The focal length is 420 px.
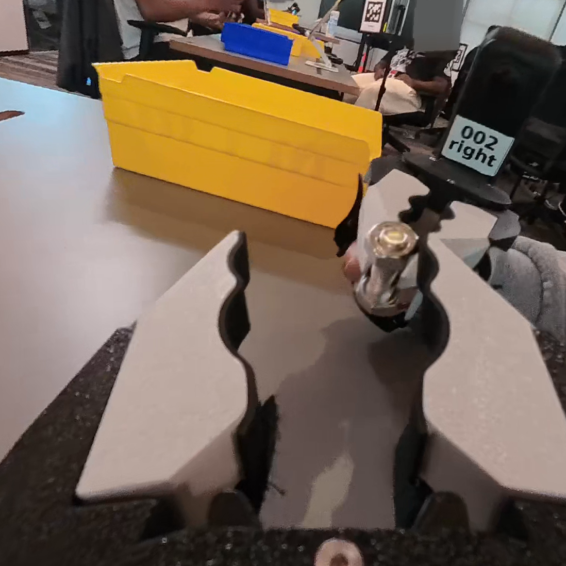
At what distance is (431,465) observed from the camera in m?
0.071

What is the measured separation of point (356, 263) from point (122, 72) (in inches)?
16.00

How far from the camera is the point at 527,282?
0.316m

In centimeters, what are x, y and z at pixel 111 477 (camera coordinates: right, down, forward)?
(-2.5, 2.9, 6.7)

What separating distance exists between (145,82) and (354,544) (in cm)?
45.5

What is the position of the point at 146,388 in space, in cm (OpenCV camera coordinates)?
(-2.4, 1.9, 8.1)

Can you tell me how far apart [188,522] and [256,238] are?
0.351 m

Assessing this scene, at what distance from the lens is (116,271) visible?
325mm

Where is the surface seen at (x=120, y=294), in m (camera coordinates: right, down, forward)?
(-0.109, 0.007, 0.302)

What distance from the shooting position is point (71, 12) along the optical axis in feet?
6.088

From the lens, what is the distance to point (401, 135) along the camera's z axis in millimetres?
4039

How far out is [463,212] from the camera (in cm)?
20.6

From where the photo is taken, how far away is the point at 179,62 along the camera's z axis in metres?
0.575

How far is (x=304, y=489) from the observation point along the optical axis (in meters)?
0.198

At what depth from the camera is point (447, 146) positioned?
0.267 meters
